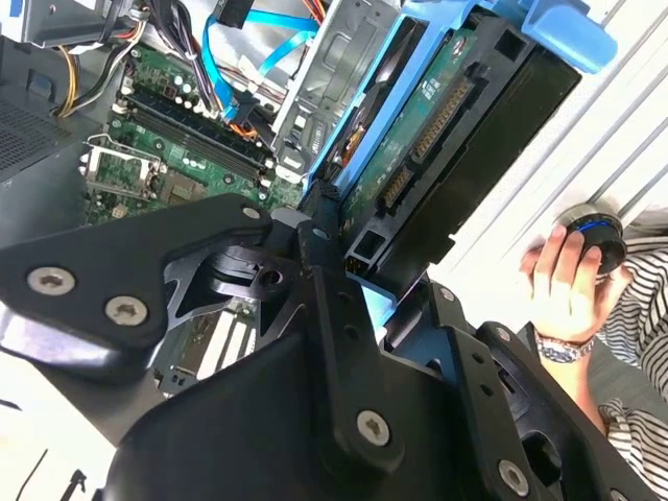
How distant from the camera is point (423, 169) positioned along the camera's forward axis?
0.357 ft

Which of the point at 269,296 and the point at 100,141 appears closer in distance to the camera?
the point at 269,296

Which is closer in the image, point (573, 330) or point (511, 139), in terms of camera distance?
point (511, 139)

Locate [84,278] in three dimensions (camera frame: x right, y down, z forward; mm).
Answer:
(-41, 5, 68)

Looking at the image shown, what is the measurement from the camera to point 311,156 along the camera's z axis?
284 mm

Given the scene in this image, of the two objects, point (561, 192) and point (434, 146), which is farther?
point (561, 192)

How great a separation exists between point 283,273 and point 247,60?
0.885ft

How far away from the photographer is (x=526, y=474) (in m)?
0.069

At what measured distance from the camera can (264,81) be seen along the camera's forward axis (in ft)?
1.104

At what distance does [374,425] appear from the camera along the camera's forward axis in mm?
65

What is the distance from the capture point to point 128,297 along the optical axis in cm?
6.9

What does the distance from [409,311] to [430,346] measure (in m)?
0.021

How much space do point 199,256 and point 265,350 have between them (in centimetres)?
2.9

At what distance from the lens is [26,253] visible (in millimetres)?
67

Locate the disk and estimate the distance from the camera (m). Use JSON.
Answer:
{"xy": [438, 114], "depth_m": 0.104}

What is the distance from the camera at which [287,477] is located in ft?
0.190

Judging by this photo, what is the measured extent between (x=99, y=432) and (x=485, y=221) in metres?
0.459

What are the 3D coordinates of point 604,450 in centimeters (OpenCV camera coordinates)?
(5.7, 4.3, 8.6)
